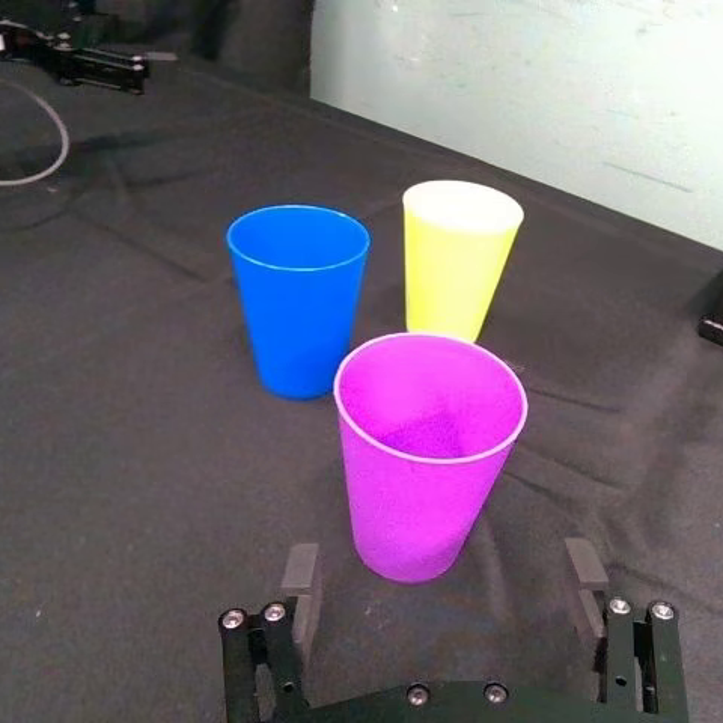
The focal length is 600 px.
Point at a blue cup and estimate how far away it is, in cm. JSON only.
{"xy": [298, 297], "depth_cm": 25.4}
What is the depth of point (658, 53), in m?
0.692
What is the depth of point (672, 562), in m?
0.249
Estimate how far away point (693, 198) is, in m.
0.733
